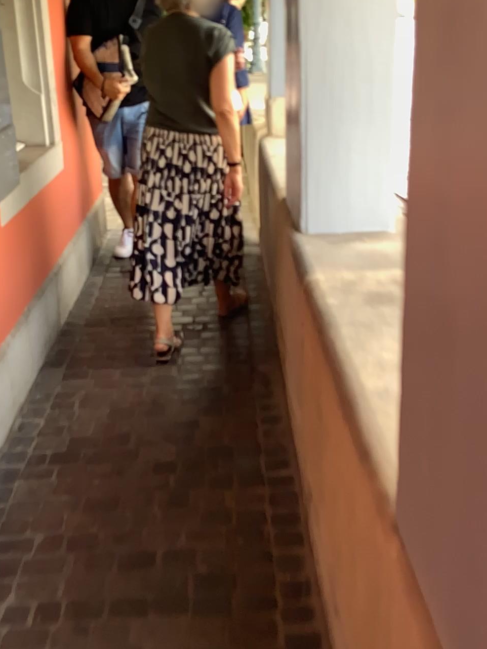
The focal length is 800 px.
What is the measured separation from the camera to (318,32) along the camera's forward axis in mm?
2462

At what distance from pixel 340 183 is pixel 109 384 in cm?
130

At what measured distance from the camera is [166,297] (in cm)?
343

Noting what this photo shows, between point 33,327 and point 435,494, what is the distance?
2.49 metres

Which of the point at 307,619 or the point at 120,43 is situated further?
the point at 120,43

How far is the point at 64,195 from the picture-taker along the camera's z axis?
391 centimetres

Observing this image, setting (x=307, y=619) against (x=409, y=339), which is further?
(x=307, y=619)

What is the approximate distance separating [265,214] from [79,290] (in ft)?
4.55

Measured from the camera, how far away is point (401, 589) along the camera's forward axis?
3.63 feet

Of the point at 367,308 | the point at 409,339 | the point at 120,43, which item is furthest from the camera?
the point at 120,43

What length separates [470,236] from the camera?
74 cm

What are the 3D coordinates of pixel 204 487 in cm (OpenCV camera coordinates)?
(-12, 51, 255)

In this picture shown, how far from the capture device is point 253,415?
9.71 ft

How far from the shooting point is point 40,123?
131 inches

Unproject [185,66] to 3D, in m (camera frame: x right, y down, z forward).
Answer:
(-0.23, -1.01, 3.08)

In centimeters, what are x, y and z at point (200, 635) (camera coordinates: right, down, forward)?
(-10, 74, 197)

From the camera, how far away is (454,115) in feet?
2.53

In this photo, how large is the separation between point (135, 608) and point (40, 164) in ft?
6.31

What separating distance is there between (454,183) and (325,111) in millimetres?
1801

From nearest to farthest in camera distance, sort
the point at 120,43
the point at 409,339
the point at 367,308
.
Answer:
the point at 409,339 < the point at 367,308 < the point at 120,43

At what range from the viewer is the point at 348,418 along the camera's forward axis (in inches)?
62.3

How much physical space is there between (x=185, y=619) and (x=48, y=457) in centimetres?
92
